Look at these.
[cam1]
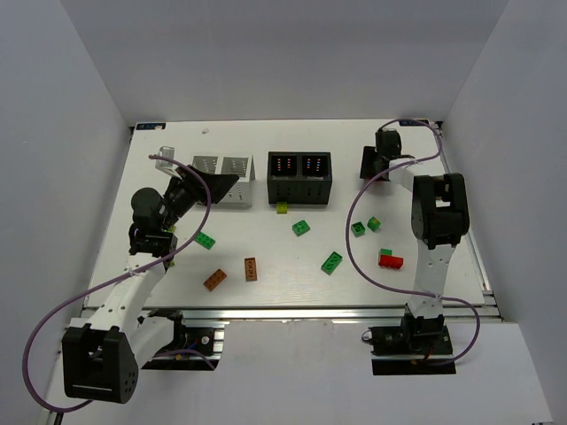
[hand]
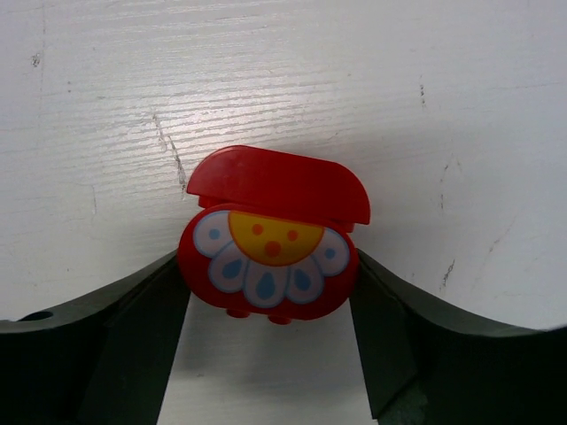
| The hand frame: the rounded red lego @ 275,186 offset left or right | right: 0.004 m |
